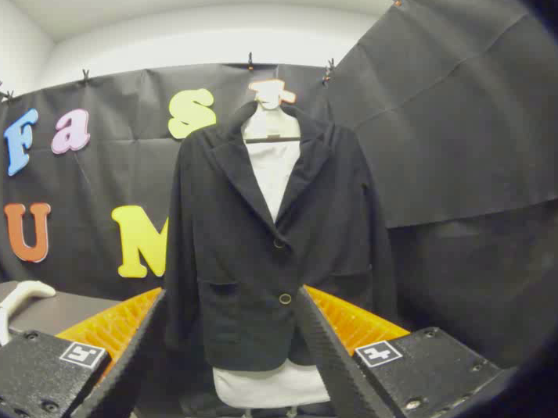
<question>Could you check which is nearer to the camera, the grey table near <72, 312> or point <149, 61>?</question>
<answer>the grey table near <72, 312></answer>
<question>Quick sanity check: the white form near <273, 169> more than 0.22 meters out from the camera?</question>
<answer>yes</answer>
<question>Along the viewing direction, how far away is point <326, 288>?</question>
<answer>0.475 meters</answer>
<question>How far would I have to move to get from the white form near <273, 169> to the grey table near <72, 312> in a straight line?</question>
<answer>0.610 meters</answer>
<question>How far does point <84, 117> lie from the point of view of this shot?</question>
<answer>0.760 meters</answer>
<question>I'd like to know the distance between point <86, 183> and point <149, 61>.</question>
<answer>0.954 meters</answer>
